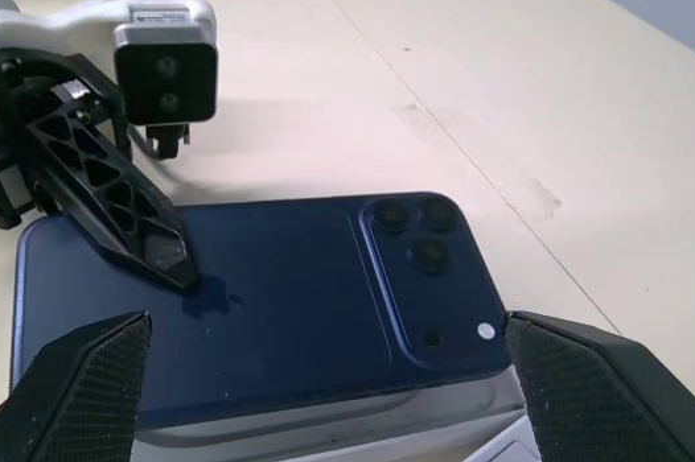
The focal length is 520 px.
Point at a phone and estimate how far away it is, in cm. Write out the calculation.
Pixel: (332, 300)
Endpoints: (15, 329), (496, 291)
Apparent size = sqrt((496 - 15)^2 + (329 - 291)^2) = 482 px
Actual size: about 16.5 cm
Distance from the camera = focal length * actual size / apparent size = 520 * 16.5 / 482 = 17.8 cm
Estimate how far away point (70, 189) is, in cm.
16.6
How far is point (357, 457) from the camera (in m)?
0.187
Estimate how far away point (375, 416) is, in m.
0.198
